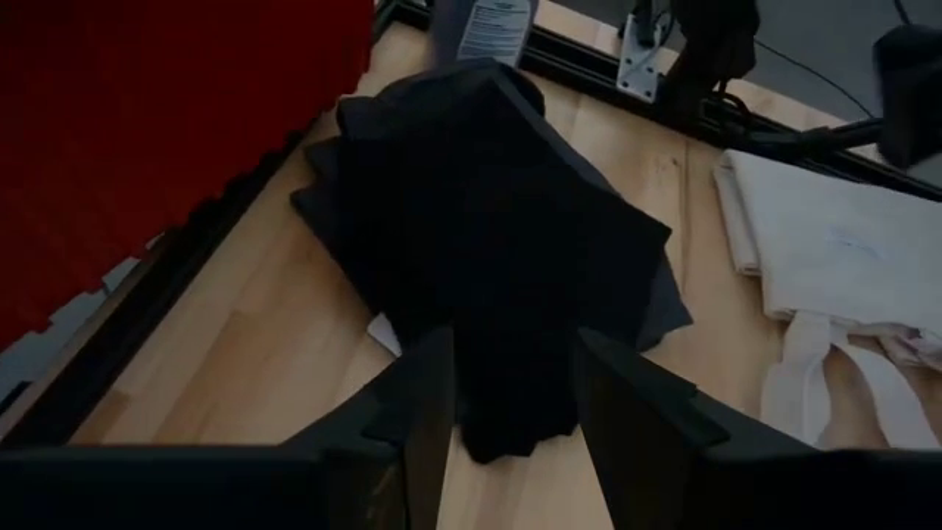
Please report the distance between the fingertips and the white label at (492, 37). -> About 43.2 cm
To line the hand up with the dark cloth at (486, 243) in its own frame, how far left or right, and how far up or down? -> 0.2 cm left; 5.2 cm down
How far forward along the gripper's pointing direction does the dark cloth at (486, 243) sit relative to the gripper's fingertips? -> About 26.0 cm
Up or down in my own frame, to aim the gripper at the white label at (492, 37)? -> Up
